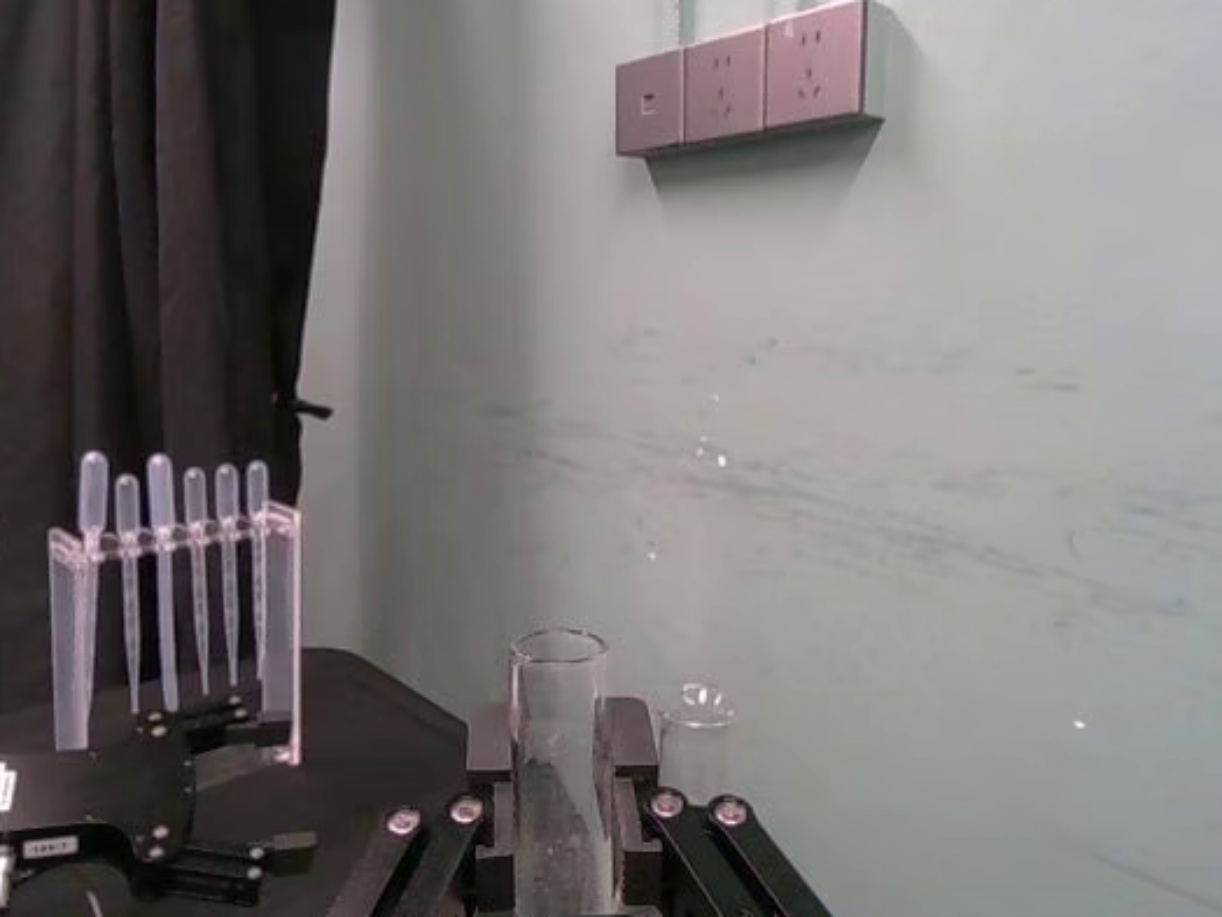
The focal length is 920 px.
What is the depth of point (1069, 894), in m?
0.651
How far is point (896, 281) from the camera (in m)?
0.727
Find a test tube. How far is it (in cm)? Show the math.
Pixel: (560, 673)
Opposite edges: (515, 773), (613, 771)
Size in pixels = √((613 - 515)² + (773 - 771)²) = 98 px
True size ≈ 1.7 cm
Distance = focal length · true size / size in pixels = 920 · 1.7 / 98 = 16.0 cm
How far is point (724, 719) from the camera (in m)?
0.444
